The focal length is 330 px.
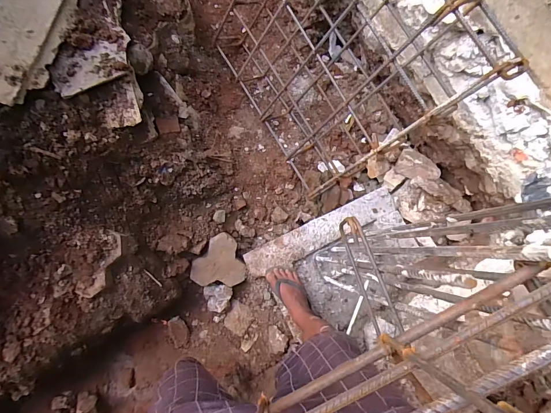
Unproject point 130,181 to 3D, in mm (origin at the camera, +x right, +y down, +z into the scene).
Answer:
(-411, -71, 944)

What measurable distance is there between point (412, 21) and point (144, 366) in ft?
4.342

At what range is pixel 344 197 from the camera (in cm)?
123.1

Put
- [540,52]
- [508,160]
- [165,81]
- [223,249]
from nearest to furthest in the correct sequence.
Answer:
[540,52] → [508,160] → [165,81] → [223,249]

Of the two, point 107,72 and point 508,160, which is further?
point 508,160

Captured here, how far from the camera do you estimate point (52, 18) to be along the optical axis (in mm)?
730

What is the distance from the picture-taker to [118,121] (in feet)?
2.804

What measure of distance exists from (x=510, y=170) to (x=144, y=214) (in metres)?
1.039

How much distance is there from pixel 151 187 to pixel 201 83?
0.390 meters

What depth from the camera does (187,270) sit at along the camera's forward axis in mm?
1107

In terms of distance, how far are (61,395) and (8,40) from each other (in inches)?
39.99

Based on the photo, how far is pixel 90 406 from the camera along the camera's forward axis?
41.44 inches

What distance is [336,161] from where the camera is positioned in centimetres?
124.1

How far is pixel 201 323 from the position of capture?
3.877 ft

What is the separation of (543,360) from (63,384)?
1.243 meters

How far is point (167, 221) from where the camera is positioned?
1.070 m

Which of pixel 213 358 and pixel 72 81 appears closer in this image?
pixel 72 81

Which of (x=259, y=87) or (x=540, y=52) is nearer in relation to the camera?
(x=540, y=52)

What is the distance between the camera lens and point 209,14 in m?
1.229

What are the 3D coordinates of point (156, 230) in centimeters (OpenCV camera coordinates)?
(-37.6, 7.5, 105.1)

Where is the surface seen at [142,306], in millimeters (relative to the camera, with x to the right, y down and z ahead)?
(-399, 301, 1003)

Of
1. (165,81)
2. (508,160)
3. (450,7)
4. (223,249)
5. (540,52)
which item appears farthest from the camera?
(223,249)

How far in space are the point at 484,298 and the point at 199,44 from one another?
1.148 metres
